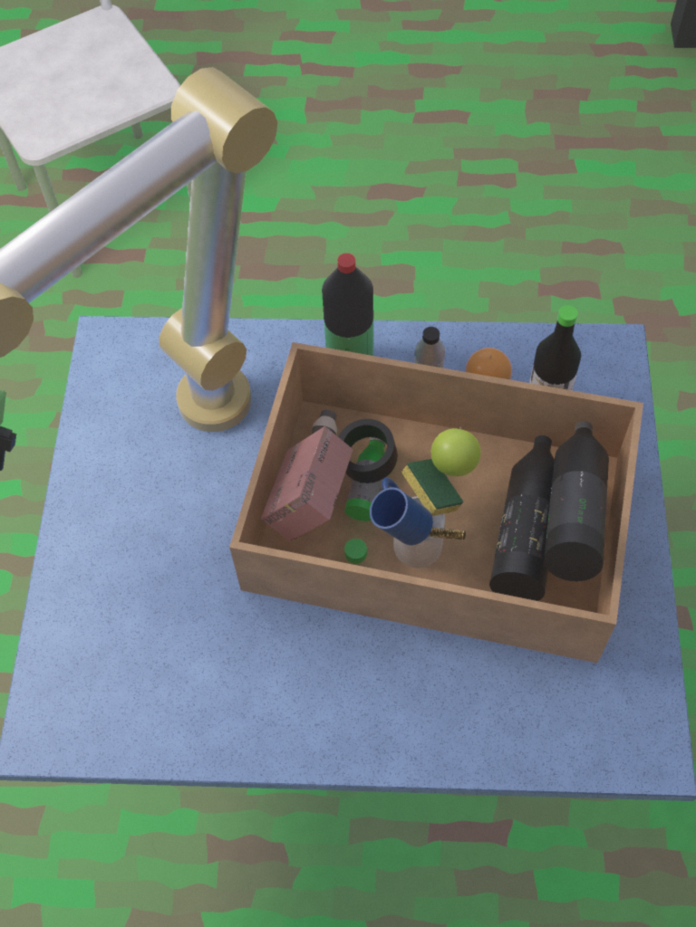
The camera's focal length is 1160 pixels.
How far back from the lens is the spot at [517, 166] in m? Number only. 3.37
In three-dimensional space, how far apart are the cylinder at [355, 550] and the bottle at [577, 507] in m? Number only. 0.39
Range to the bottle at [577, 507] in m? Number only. 1.77
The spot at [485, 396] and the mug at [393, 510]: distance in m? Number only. 0.28
